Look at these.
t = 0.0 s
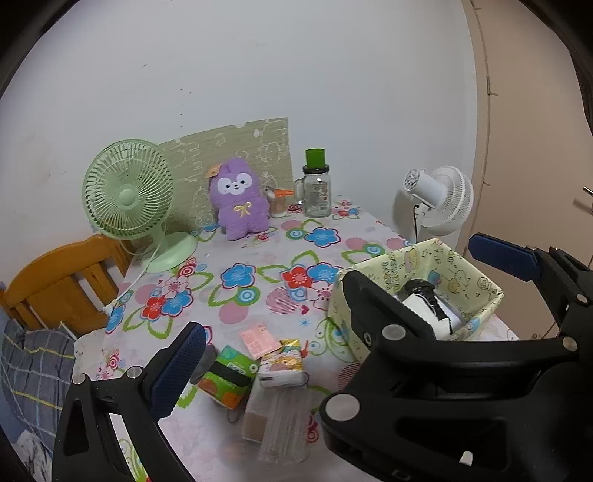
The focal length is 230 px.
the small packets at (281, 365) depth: 24 cm
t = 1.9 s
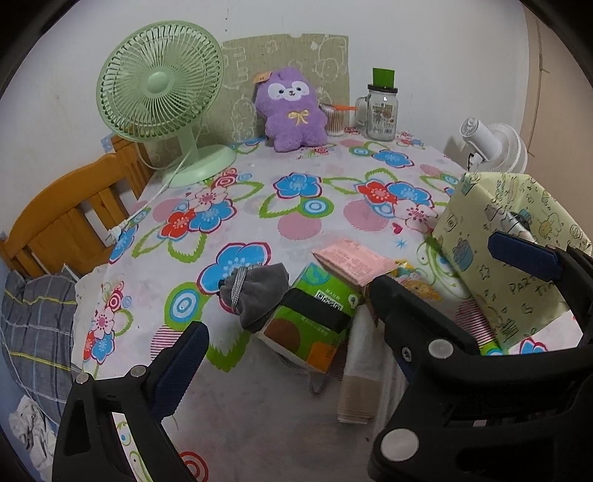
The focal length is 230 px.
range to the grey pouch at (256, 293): 18 cm
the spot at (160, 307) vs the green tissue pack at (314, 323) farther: the spot at (160, 307)
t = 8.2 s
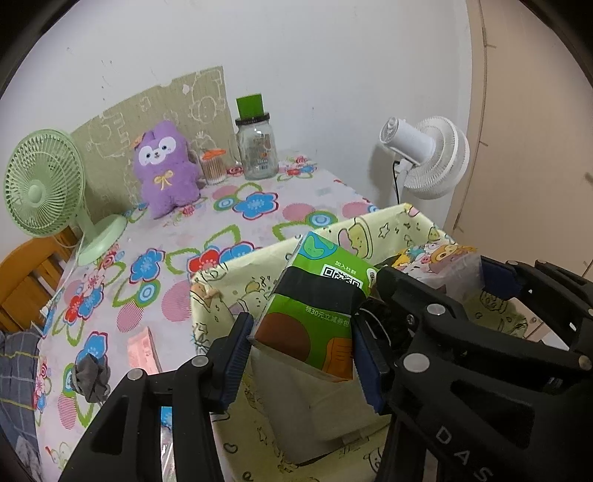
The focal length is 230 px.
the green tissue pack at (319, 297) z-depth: 11 cm
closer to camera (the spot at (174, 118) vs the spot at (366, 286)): the spot at (366, 286)
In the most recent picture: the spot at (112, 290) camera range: 28 cm
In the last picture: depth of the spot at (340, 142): 65 cm
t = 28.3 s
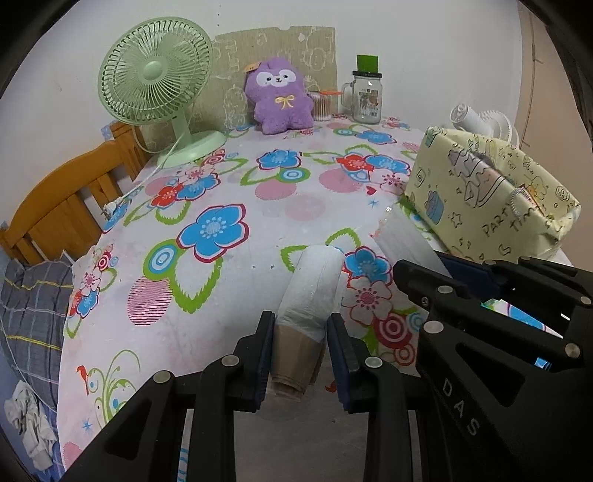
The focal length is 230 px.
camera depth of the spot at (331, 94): 43 cm
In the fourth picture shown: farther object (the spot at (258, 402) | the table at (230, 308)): the table at (230, 308)
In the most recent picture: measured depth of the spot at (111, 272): 21 cm
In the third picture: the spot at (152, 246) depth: 35 cm
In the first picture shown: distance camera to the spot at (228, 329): 35 cm
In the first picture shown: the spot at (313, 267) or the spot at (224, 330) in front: the spot at (224, 330)
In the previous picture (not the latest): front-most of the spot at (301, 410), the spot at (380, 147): the spot at (301, 410)
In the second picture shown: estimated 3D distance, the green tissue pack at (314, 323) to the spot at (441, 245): 17 cm
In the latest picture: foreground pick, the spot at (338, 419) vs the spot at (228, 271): the spot at (338, 419)
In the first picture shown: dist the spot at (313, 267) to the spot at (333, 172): 43 cm
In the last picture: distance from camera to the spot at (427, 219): 22 cm
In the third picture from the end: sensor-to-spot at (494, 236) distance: 11 cm
